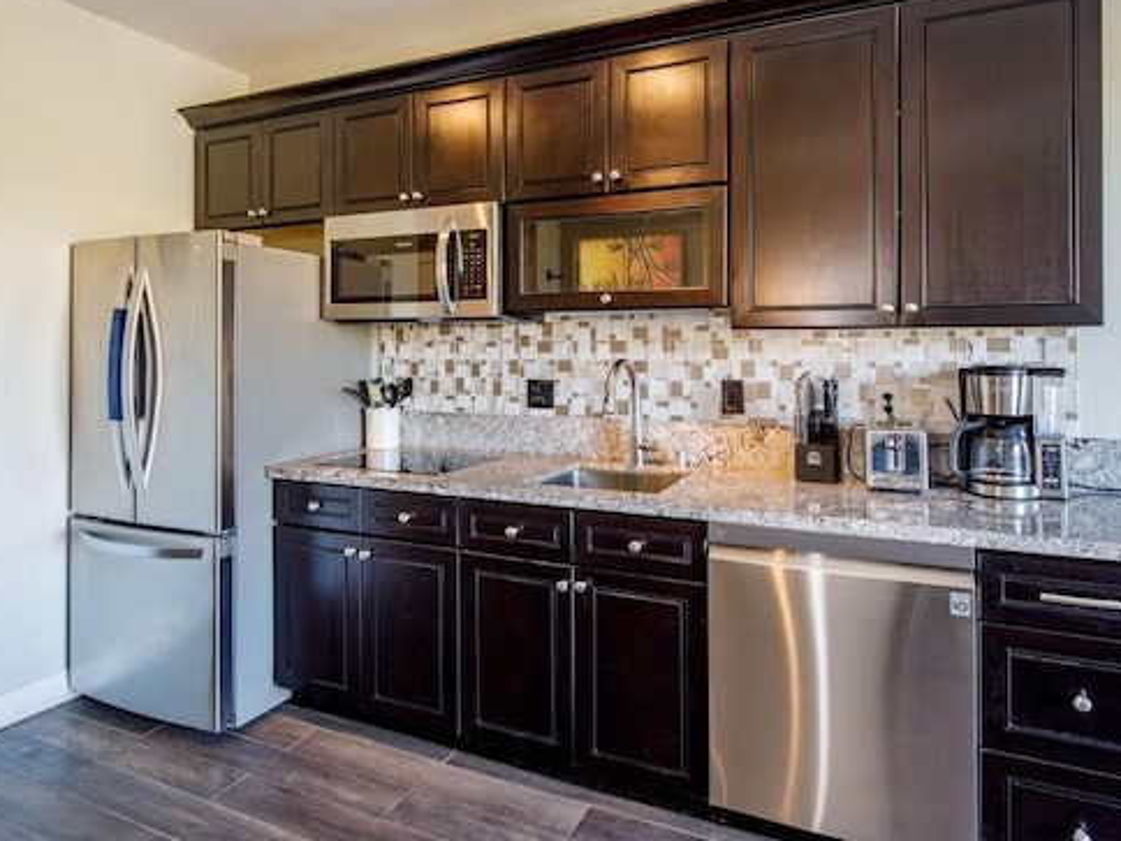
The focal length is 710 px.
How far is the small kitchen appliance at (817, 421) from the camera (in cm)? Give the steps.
Edge pixels: (818, 377), (817, 483)
Actual span ~ 34.5 cm
Span in the image = sqrt((818 - 817)**2 + (483 - 377)**2) = 106 px
Depth = focal length * actual span / span in the image = 710 * 34.5 / 106 = 231.1 cm
